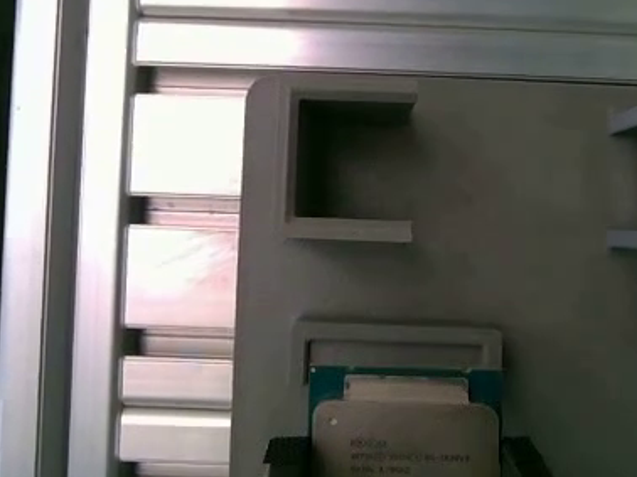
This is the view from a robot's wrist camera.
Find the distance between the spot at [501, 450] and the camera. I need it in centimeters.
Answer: ~15.2cm
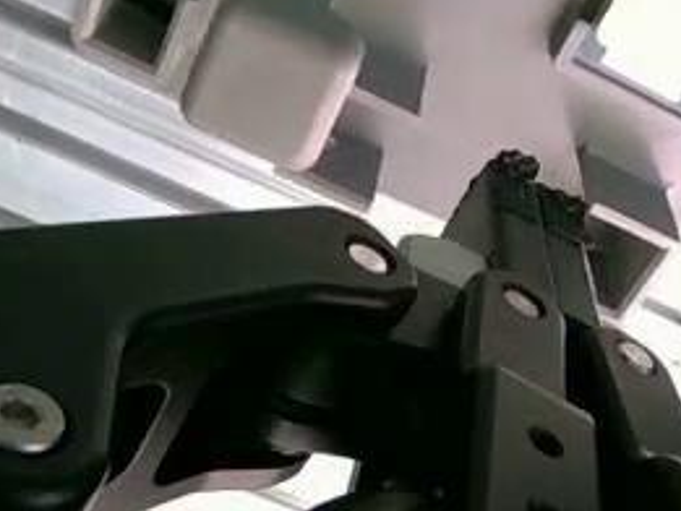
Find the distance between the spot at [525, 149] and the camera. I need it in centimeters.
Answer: ~35.4cm
